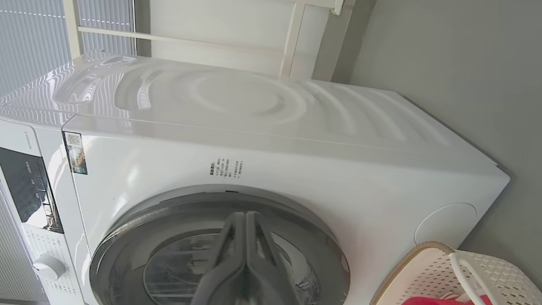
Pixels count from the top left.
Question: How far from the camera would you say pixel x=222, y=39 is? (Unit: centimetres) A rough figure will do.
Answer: ~119 centimetres

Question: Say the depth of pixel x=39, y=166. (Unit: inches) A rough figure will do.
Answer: ~15 inches

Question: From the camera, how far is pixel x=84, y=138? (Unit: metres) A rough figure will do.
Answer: ~0.37 metres

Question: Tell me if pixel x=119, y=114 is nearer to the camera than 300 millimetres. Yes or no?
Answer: no

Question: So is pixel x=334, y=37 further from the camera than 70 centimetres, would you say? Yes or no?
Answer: yes

